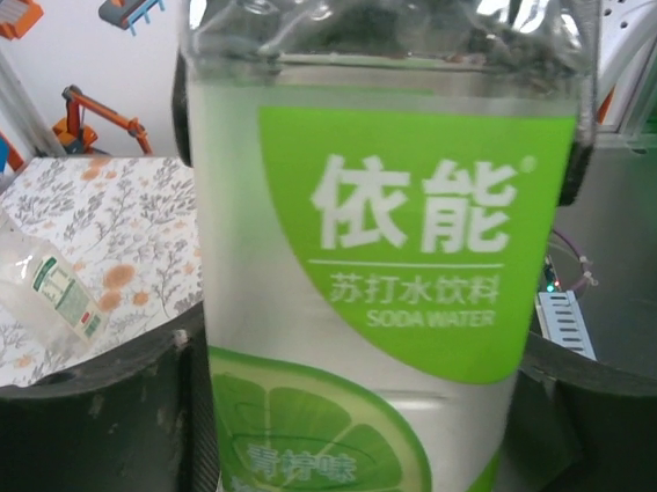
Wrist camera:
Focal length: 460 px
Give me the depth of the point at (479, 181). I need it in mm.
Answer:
~62 millimeters
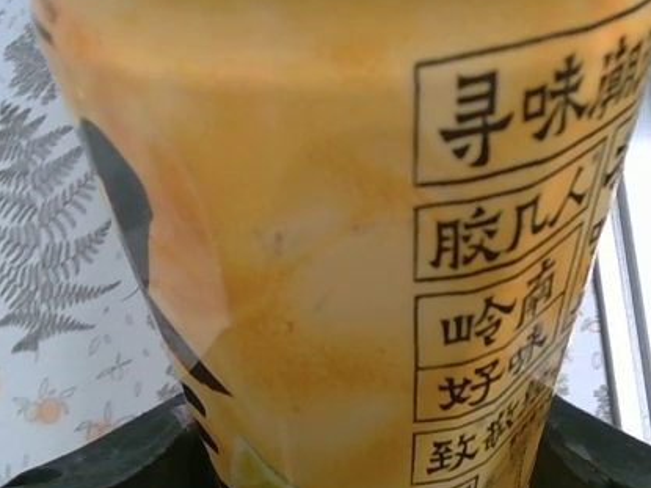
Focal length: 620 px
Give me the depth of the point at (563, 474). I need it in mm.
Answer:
~77 millimeters
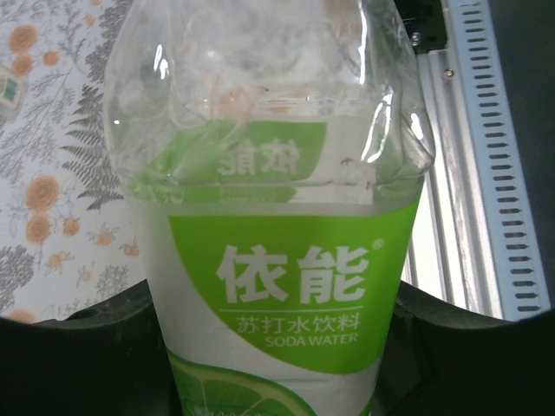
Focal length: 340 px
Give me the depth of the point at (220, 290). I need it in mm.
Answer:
~59 millimeters
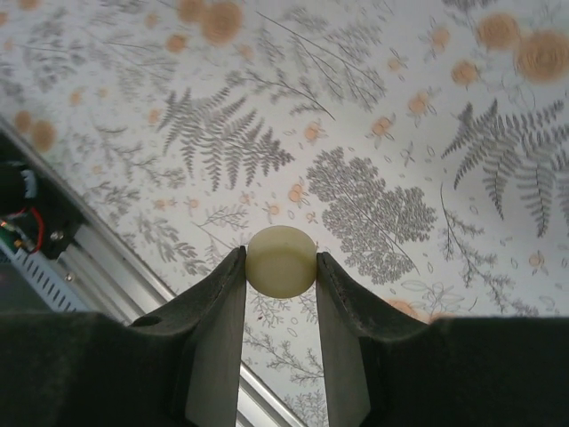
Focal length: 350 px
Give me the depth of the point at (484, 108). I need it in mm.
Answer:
~283 millimeters
